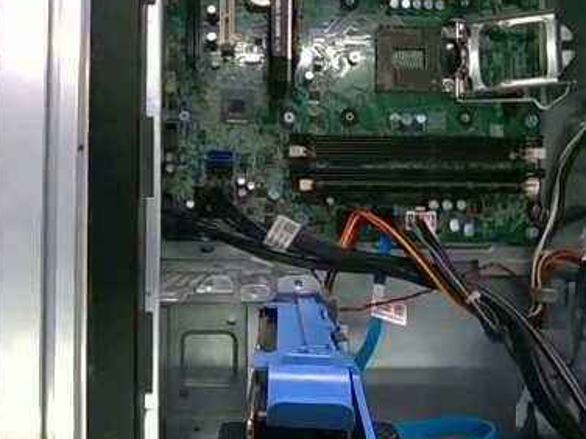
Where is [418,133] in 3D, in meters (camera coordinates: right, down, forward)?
(0.081, -0.056, 0.404)

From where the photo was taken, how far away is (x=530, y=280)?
410mm

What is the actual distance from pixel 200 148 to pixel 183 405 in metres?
0.169

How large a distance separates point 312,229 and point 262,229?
73 millimetres

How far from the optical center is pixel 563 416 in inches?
11.70

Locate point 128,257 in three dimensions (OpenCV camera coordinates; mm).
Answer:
(-63, 15, 235)

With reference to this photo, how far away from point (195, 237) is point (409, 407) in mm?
183

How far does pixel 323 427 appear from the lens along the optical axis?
12.7cm

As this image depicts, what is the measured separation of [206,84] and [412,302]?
198mm

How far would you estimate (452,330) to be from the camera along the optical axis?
1.386ft

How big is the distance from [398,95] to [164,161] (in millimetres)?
156

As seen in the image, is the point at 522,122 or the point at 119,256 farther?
the point at 522,122

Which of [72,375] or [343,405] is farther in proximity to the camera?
[72,375]

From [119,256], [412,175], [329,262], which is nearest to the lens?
[119,256]

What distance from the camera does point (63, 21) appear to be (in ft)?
1.341

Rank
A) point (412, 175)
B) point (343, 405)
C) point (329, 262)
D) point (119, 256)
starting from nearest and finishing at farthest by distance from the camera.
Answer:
point (343, 405) < point (119, 256) < point (329, 262) < point (412, 175)

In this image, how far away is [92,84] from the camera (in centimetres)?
23.4

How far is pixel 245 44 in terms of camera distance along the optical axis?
0.395 meters

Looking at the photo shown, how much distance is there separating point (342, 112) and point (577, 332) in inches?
7.38

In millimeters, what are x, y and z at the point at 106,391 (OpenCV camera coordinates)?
(-71, 66, 233)

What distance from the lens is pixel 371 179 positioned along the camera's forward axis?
392mm

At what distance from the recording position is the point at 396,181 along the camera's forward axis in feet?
1.285

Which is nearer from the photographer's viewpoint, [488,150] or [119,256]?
[119,256]
